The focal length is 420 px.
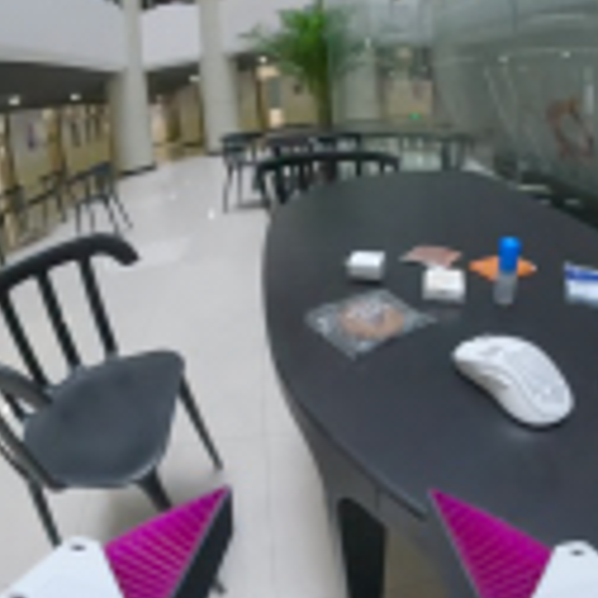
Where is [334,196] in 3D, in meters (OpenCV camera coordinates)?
(0.090, -0.270, 1.069)

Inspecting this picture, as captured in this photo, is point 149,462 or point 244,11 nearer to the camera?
point 149,462

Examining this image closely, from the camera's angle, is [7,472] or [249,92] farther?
[249,92]

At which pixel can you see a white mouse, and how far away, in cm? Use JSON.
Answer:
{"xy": [514, 382], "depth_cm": 30.4}

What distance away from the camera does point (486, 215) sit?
2.735ft

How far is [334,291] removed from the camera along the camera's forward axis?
547mm

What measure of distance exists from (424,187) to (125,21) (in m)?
7.49

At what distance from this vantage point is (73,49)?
15.005 ft

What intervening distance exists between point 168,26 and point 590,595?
8.34 m

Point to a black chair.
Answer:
(59, 372)

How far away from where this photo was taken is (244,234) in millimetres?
3471

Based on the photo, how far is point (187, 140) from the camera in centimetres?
754.1

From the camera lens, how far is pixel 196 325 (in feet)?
7.05

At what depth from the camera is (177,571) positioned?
0.09 metres

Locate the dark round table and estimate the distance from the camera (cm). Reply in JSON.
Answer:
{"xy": [391, 348], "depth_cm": 41.1}

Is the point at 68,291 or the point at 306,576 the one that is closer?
the point at 306,576

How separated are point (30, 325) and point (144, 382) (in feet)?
7.25

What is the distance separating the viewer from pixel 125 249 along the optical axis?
0.94m

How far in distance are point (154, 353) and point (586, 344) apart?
93.8 cm

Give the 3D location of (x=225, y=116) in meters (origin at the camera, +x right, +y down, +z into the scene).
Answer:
(-1.332, -3.265, 6.812)
